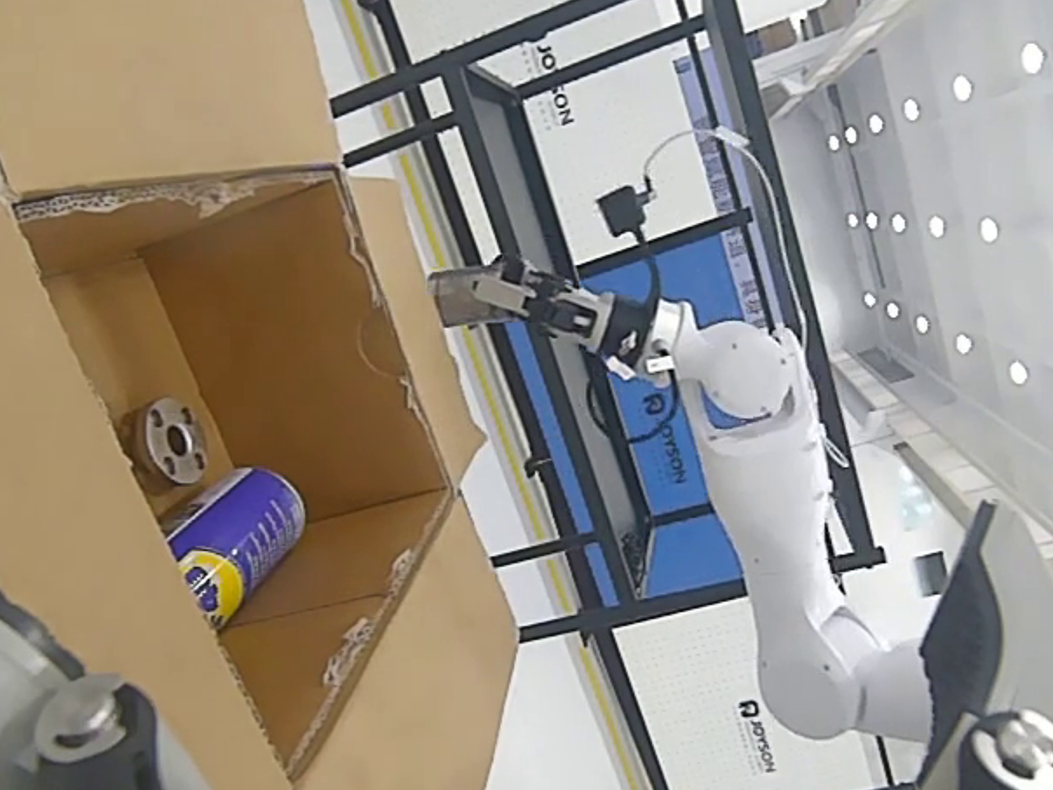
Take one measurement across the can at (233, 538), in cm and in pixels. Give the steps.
Real size ~ 5.6 cm
Opposite edges: (201, 507), (270, 573)
Apparent size = sqrt((270 - 201)**2 + (573 - 507)**2) = 95 px
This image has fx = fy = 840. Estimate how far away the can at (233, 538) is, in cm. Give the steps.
Depth = focal length * real size / apparent size = 840 * 5.6 / 95 = 49.5 cm
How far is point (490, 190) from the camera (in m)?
1.07
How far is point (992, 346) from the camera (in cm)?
601.4
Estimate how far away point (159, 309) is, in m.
0.56
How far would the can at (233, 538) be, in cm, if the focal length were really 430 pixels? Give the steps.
Depth = focal length * real size / apparent size = 430 * 5.6 / 95 = 25.3 cm
